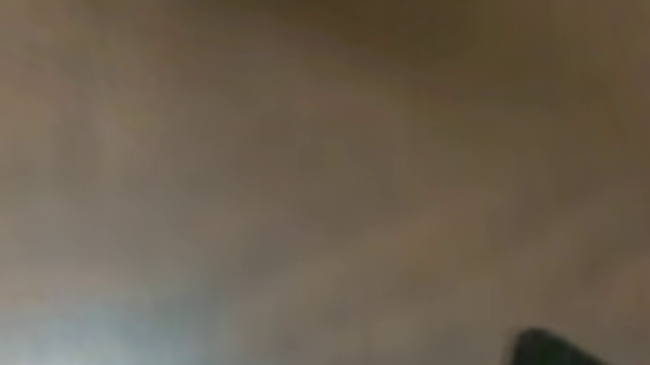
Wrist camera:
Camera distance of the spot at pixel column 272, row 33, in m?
~0.221 metres.
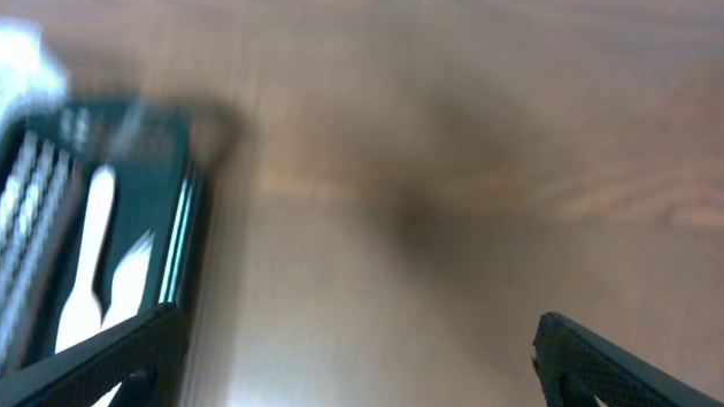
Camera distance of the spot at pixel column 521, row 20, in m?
~0.412 metres.
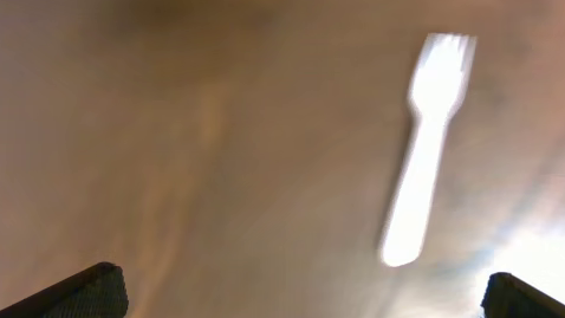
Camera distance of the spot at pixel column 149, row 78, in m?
~0.291 metres.
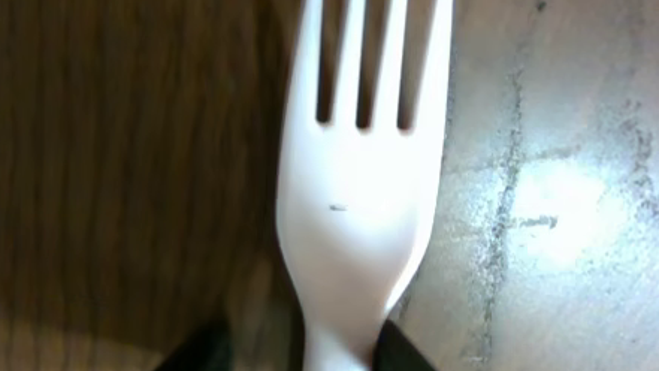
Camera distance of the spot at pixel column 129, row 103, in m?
~0.072 metres.
